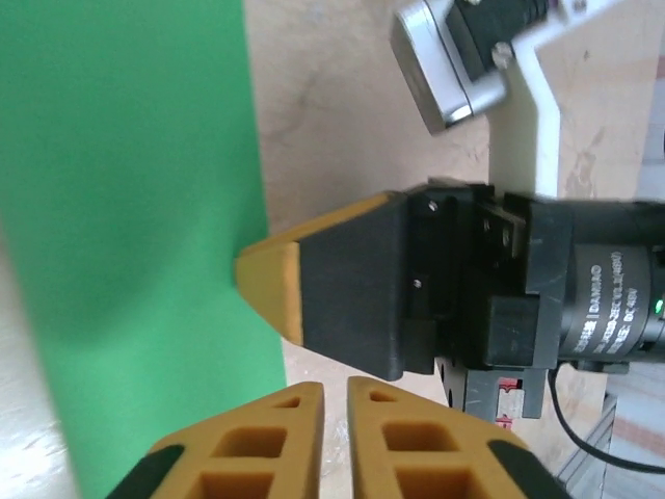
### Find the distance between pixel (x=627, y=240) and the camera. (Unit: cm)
12.4

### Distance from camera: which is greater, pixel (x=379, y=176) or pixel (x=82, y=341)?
pixel (x=379, y=176)

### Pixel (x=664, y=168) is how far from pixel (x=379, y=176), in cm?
51.4

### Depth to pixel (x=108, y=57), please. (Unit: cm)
12.0

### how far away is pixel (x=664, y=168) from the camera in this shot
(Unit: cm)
51.3

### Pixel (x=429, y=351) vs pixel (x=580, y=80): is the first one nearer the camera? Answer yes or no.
Yes

